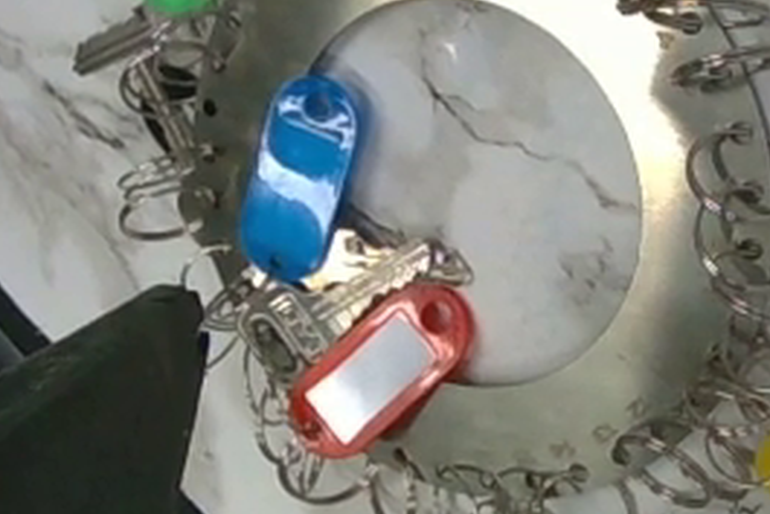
Q: longest dimension the red-tagged key
(A) 0.050 m (B) 0.100 m (C) 0.198 m (D) 0.025 m
A: A
Q: What's the span of the blue tag along its longest direction?
(A) 0.071 m (B) 0.158 m (C) 0.048 m (D) 0.106 m
A: C
Q: What's the grasp width for the red-tagged key?
(A) 0.022 m (B) 0.011 m
A: A
Q: How wide does the hand have to open to take the blue tag?
(A) 0.062 m (B) 0.037 m (C) 0.022 m
A: C
Q: Estimate depth: the red-tagged key.
(A) 0.256 m (B) 0.172 m
A: A
Q: Depth of the blue tag from the viewer?
(A) 0.253 m (B) 0.135 m
A: A
